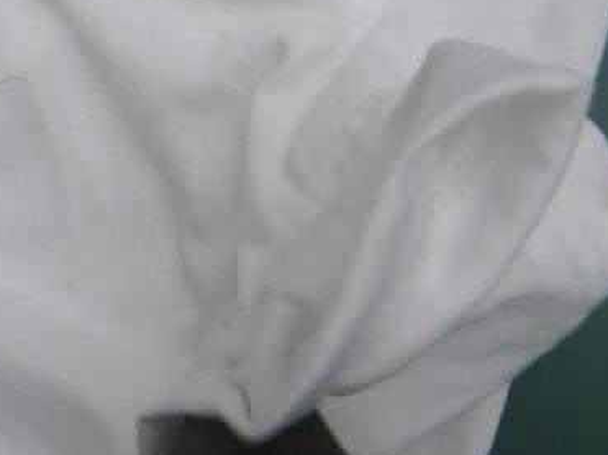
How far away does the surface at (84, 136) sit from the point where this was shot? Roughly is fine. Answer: 20cm
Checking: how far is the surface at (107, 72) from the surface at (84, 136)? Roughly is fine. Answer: 2cm
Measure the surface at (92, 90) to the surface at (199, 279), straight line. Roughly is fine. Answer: 5cm
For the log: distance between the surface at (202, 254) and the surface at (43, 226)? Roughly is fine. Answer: 4cm
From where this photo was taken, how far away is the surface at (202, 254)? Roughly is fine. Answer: 20cm
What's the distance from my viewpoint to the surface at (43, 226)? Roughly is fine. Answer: 20cm
